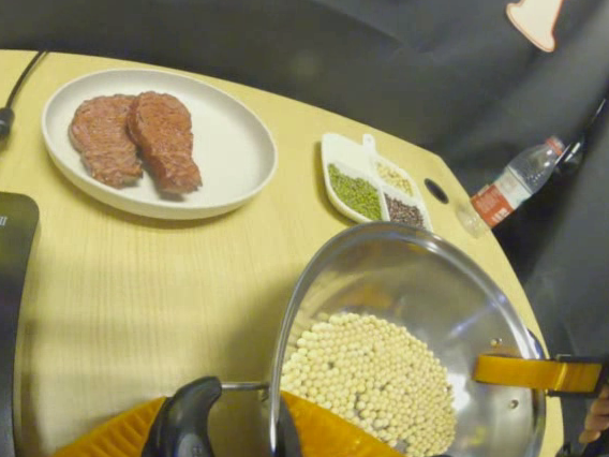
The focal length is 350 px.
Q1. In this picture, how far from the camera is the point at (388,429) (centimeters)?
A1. 19.7 centimeters

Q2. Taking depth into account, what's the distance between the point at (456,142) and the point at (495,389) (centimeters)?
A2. 65.3 centimeters

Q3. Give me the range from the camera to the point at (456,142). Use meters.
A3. 0.742 meters

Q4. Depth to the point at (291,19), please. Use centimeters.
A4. 42.2 centimeters

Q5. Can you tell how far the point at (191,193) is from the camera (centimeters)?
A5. 25.8 centimeters

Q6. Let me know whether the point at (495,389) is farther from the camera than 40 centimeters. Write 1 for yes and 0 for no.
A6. 0

